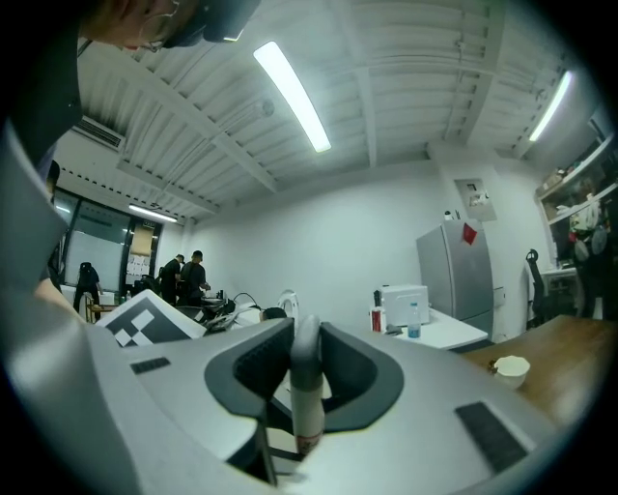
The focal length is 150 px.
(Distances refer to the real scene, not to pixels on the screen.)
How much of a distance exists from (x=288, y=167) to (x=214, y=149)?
3.864ft

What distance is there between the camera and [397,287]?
1.063 m

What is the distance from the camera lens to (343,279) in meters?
1.789

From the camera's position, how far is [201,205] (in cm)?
281.4

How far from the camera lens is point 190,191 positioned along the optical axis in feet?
8.312

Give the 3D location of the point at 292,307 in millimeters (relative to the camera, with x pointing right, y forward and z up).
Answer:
(-199, 1674, -764)

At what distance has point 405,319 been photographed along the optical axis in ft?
2.621

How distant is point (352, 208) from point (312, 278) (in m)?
1.123

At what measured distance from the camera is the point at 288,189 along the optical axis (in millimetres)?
2485

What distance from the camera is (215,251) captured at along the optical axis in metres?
2.916

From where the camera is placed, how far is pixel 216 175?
222.6cm

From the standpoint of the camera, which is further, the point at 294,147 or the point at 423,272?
the point at 294,147

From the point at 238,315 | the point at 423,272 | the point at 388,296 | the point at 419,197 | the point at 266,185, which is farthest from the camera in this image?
the point at 266,185

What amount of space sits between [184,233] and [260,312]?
409.1 centimetres

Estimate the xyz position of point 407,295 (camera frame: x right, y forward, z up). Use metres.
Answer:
(0.659, 0.828, -0.336)

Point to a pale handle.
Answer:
[307, 410]

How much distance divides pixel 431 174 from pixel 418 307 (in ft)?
6.252
